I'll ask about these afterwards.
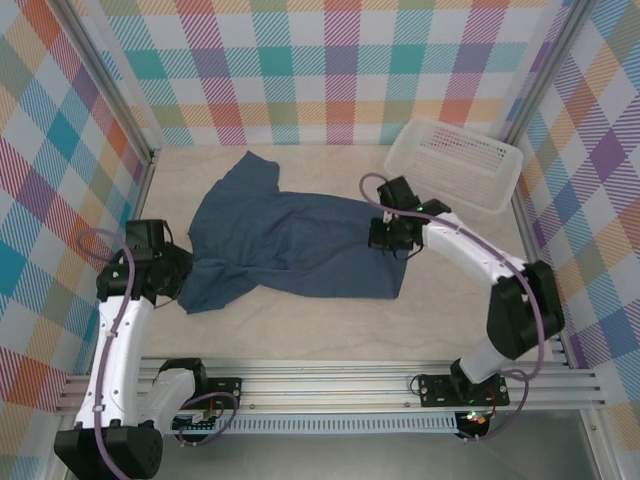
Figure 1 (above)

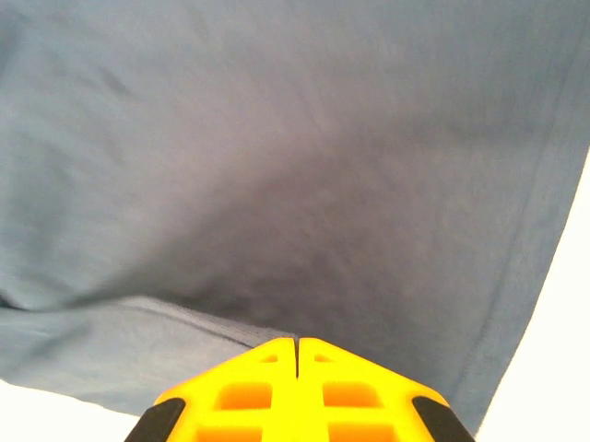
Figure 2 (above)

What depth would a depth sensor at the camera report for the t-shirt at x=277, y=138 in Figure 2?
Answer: Around 19.4 cm
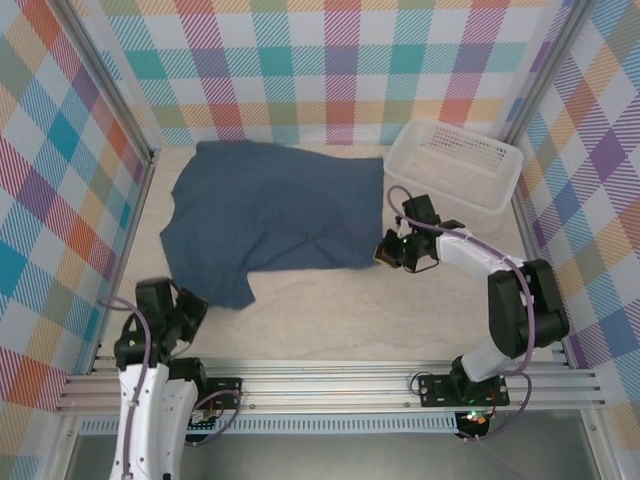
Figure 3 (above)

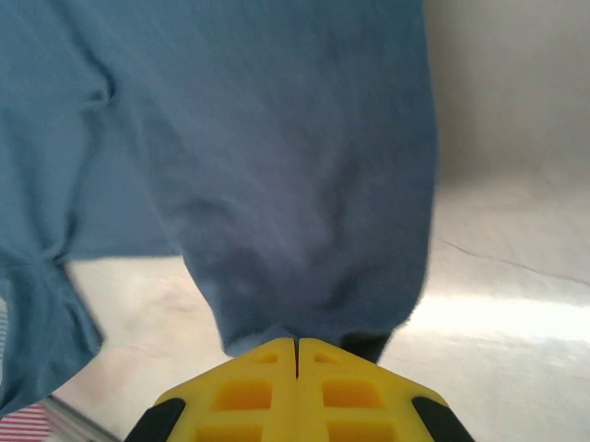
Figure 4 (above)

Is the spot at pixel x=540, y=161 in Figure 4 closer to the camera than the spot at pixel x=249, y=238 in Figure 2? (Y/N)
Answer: Y
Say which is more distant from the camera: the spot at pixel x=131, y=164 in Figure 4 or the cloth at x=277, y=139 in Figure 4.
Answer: The spot at pixel x=131, y=164 in Figure 4
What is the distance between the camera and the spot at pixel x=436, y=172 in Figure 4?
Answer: Around 12.6 cm
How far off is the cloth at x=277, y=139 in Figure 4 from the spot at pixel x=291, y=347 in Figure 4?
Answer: Around 10.2 cm
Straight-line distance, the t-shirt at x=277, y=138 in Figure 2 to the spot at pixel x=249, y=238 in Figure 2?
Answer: Around 5.7 cm
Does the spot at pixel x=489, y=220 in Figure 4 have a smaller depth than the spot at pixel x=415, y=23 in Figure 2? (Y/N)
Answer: Y
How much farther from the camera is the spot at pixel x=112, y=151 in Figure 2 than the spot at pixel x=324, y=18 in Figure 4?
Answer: 9.3 cm
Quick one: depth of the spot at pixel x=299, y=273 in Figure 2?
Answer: Around 19.8 cm
